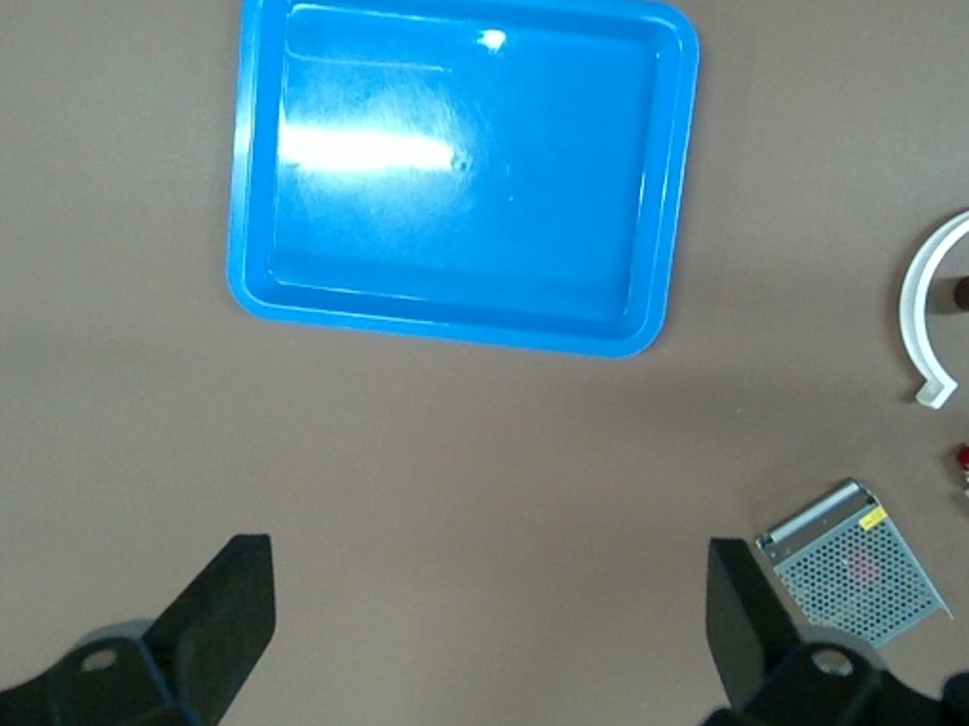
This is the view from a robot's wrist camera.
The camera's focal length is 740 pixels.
Where does the blue tray located at (460, 149) sit laterally compared with the fingertips, in inches? No need to be exact.
left 2 inches
Suppose you drive the end effector forward by 30 inches. Would you still come up short of the blue tray located at (460, 149)? True or false?
false
wrist camera vertical offset from the gripper's centerline to the blue tray located at (460, 149)
Use inches. No need to be exact.
up 6 inches
